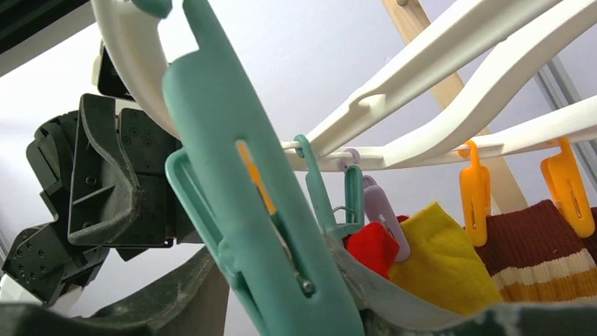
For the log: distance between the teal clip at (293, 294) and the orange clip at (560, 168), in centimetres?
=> I'd say 23.7 centimetres.
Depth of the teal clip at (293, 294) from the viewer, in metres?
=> Around 0.070 metres.
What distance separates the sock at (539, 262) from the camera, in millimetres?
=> Looks like 229 millimetres.
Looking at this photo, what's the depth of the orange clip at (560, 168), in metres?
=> It's about 0.229 metres away.
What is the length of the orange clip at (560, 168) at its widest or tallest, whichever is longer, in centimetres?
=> Roughly 5.1 centimetres.
